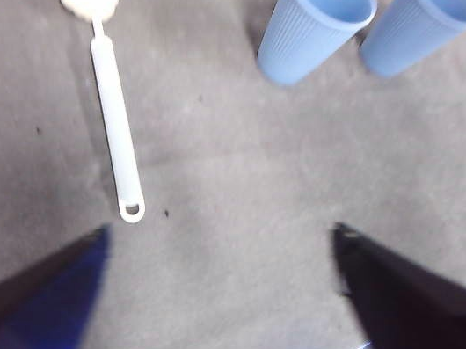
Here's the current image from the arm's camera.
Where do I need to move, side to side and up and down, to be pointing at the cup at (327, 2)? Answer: Right by 4.0 inches; up by 3.0 inches
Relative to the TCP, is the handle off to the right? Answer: No
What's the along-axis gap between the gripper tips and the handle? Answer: ~7.5 inches
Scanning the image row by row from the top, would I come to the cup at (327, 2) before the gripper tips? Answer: Yes
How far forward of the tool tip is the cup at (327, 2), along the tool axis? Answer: ~11.8 inches
